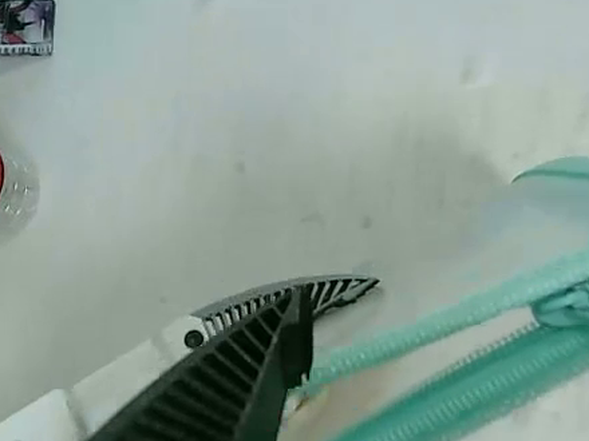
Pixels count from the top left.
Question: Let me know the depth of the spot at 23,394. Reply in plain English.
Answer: 40.3 cm.

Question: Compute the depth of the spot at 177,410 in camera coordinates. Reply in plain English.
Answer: Around 9.9 cm.

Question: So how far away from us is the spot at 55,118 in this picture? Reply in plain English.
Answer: 46.0 cm, roughly.

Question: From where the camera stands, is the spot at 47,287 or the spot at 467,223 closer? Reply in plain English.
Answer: I'd say the spot at 467,223.

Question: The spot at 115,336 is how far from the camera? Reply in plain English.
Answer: Somewhere near 38.9 cm.

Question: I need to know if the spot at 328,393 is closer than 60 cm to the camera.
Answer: Yes.

